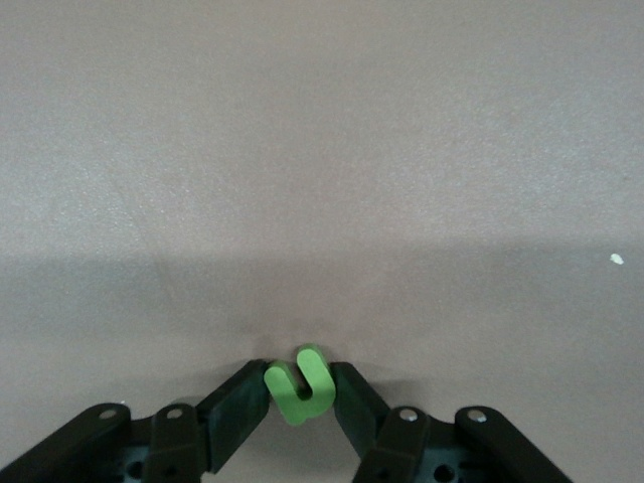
| the spot at pixel column 211, row 448/the spot at pixel column 553, row 330 farther from lens | the spot at pixel column 553, row 330 |
| distance from camera to the spot at pixel column 88, row 341 | 15 centimeters |
| range the spot at pixel column 88, row 341 to the spot at pixel column 47, row 112 | 9 centimeters |
| distance camera to the spot at pixel column 52, row 87 | 15 centimeters |
| sensor-to-spot at pixel column 581, row 196 distance | 15 centimeters |
